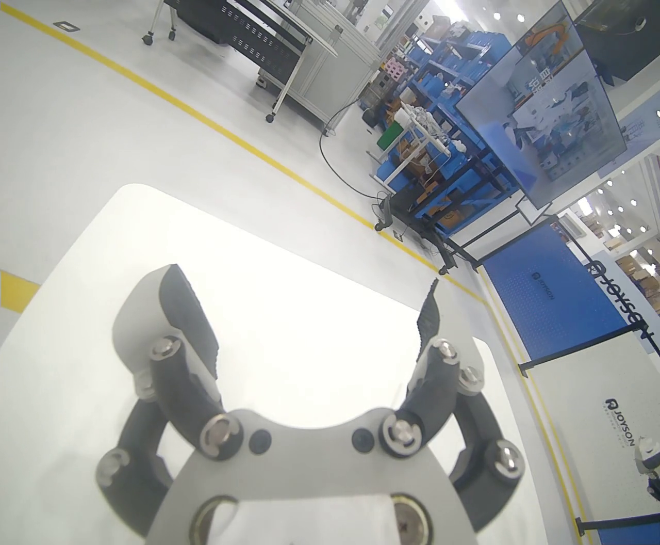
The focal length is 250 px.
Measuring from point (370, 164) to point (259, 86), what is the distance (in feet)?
5.46

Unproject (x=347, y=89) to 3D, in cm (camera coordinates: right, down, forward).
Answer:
(29.7, -201.5, 265.7)

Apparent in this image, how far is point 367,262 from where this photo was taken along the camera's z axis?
1957 mm

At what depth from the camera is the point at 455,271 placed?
9.893 ft

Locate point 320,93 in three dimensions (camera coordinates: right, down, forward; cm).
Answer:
(-0.5, -197.9, 267.6)

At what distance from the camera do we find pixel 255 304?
350mm

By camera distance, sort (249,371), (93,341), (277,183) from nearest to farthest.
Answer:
(93,341) < (249,371) < (277,183)

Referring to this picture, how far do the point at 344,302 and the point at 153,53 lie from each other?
8.036ft

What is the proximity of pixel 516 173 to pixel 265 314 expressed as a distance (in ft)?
9.46

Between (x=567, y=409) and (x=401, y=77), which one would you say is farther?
(x=401, y=77)

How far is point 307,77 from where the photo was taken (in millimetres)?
2538

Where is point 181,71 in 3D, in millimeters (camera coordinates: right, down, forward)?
(-1063, -1527, 1781)

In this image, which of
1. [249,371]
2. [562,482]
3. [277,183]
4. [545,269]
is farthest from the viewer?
[545,269]

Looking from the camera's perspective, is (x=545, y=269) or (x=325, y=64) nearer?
(x=325, y=64)

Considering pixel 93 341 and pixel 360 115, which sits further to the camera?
pixel 360 115

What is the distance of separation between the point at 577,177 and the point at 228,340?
11.080 ft

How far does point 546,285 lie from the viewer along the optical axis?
2.71 meters

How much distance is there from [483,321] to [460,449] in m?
2.75

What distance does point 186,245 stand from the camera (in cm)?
33.0

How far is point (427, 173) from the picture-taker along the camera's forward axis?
287.7 centimetres

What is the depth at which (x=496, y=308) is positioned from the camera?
10.234 feet

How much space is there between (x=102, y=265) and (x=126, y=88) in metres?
1.78

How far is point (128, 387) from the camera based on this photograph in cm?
22.2
